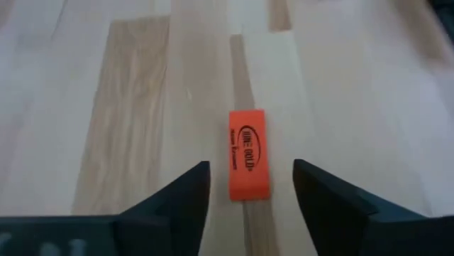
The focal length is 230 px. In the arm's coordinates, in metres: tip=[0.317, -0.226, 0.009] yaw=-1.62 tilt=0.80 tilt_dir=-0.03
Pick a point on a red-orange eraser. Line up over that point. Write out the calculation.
Red-orange eraser: at (248, 152)
Where the gripper would land: (249, 174)
Error right in the image ≈ 0.000 m
Error up in the image ≈ 0.011 m
Image right, in the arm's axes = (cos(yaw), sin(yaw)) = (cos(-1.62), sin(-1.62)) = (-0.049, -0.999)
Image up, in the arm's axes = (-sin(yaw), cos(yaw)) = (0.999, -0.049)
Move = error right × image right + error up × image up = 0.000 × (-0.049, -0.999) + 0.011 × (0.999, -0.049) = (0.011, -0.001) m
Goal = tip + move = (0.317, -0.226) + (0.011, -0.001) = (0.328, -0.227) m
Distance to move = √(0.011² + (-0.001)²) = 0.011 m
Lined up before moving (within 0.02 m)? 0.011 < 0.02, so yes
